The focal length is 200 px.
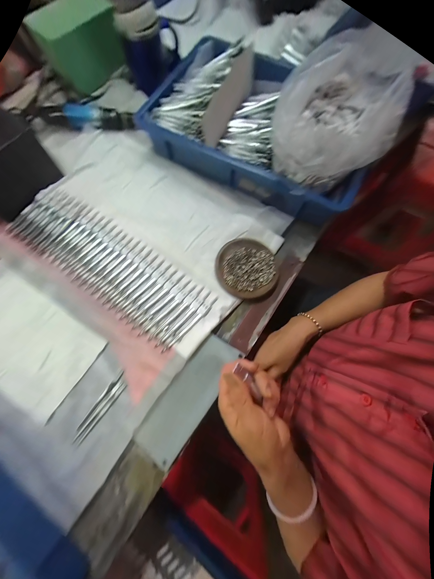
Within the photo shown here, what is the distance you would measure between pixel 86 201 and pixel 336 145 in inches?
18.62

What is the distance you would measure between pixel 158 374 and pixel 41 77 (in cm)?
73.7

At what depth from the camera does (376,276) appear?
14.29 inches

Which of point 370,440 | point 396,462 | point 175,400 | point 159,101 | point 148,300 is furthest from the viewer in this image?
point 159,101

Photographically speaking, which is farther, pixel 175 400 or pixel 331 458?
pixel 175 400

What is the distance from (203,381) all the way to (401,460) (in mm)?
233

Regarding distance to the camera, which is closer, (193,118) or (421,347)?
(421,347)

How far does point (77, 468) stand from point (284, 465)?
296 millimetres

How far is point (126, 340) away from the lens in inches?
13.46

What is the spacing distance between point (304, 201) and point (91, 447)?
1.719 ft

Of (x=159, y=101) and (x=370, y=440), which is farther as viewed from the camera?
(x=159, y=101)

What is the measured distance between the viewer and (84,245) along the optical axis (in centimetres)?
39.3

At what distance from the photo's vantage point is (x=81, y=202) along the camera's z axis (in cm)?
41.2

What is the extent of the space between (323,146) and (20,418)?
24.87 inches

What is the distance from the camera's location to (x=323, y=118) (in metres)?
0.352

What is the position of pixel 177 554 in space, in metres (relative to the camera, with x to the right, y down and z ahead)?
(-0.079, 0.533, 0.404)

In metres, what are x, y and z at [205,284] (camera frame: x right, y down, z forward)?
(-0.022, -0.010, 0.363)

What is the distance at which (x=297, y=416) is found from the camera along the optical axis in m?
0.300

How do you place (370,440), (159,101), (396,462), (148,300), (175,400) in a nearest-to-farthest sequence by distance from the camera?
(396,462), (370,440), (175,400), (148,300), (159,101)

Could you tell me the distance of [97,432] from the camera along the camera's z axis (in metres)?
0.310

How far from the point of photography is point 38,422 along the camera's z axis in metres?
0.310

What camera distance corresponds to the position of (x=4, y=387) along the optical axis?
316 millimetres

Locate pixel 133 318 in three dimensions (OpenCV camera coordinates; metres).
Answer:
(-0.148, 0.052, 0.355)
